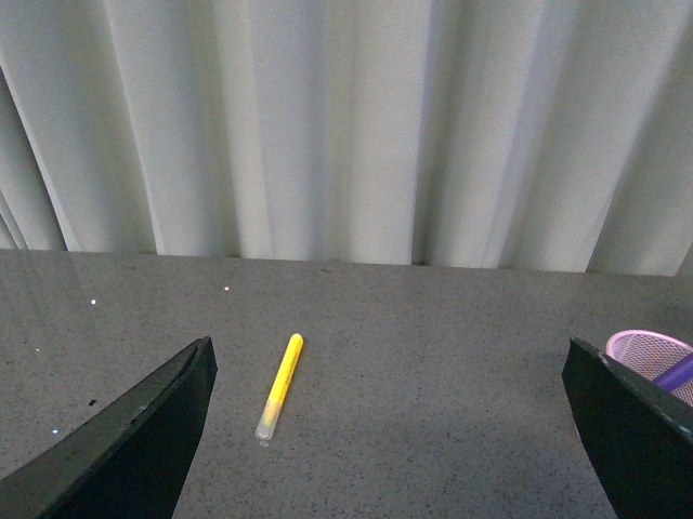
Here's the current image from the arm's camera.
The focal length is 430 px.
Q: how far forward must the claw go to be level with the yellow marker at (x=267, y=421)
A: 19.9 cm
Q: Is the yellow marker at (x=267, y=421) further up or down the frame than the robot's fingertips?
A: down
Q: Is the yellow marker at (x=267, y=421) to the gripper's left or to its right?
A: left
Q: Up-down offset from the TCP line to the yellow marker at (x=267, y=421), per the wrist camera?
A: down: 25.7 cm
